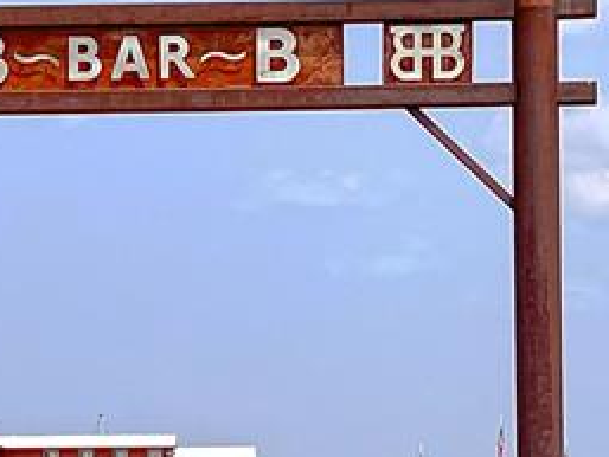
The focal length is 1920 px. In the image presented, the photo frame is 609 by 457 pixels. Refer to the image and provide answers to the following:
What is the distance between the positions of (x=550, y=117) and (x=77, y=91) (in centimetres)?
383

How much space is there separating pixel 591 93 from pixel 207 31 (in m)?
3.13

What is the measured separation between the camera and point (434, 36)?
51.5 ft

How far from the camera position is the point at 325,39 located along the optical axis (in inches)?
619

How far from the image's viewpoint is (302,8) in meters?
15.7

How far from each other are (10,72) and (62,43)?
49cm

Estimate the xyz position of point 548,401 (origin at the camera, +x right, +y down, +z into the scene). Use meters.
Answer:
(1.89, 1.34, 14.96)

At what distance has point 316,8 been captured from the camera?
51.4 feet

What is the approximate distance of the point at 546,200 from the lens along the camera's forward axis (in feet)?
49.7

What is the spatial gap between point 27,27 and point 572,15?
4.39m

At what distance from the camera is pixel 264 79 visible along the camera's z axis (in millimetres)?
15702

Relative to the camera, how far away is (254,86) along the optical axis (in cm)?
1569

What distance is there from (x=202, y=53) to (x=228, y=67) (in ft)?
0.83

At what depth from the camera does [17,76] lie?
621 inches

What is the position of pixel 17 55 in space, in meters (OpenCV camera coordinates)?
(-2.36, -1.42, 15.79)

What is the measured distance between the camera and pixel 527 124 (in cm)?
1529

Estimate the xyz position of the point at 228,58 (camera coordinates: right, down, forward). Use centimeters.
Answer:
(-62, -138, 1573)

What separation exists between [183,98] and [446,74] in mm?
2134
